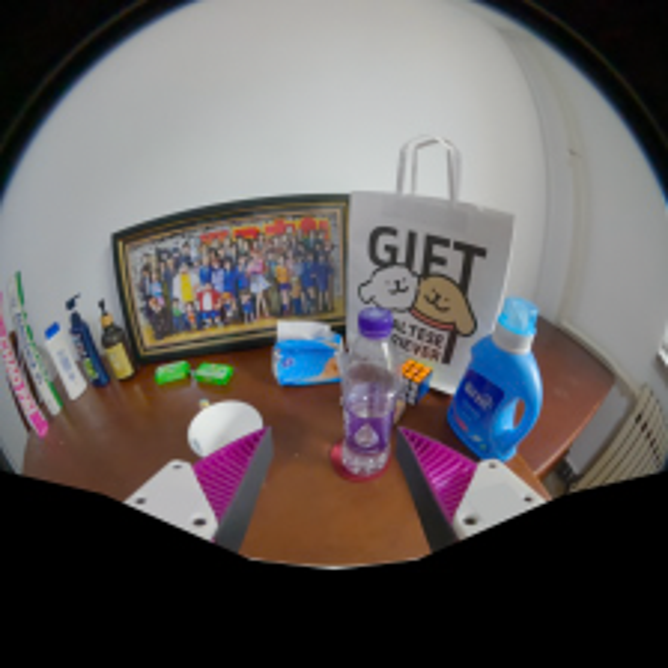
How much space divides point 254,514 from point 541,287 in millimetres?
1413

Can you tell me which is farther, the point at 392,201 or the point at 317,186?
the point at 317,186

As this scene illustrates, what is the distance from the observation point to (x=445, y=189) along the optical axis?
0.677m

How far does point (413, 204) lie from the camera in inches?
14.71

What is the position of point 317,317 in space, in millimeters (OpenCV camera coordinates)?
(-45, -37, 647)

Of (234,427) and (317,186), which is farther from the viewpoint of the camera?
(317,186)

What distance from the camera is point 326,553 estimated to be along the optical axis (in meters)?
0.223

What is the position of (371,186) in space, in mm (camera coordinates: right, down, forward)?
(97, -399, 628)

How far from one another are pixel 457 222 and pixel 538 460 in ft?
1.549

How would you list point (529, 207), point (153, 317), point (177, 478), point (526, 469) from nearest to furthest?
point (177, 478) → point (526, 469) → point (153, 317) → point (529, 207)

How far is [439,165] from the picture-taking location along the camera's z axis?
2.083 ft

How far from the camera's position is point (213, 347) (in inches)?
22.75

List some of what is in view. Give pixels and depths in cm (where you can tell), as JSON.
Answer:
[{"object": "blue detergent jug", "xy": [502, 383], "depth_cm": 28.2}, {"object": "water bottle", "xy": [368, 395]}, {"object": "white cup", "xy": [219, 430], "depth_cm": 29.4}, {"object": "white gift bag", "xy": [427, 275], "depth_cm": 40.6}, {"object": "wooden table", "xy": [299, 508], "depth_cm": 28.1}]

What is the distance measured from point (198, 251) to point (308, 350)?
1.109 feet

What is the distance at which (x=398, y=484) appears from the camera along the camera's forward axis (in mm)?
312

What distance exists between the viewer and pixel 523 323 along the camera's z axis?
0.819ft

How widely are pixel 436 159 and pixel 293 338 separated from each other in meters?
0.684

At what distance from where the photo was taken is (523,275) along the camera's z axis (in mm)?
963
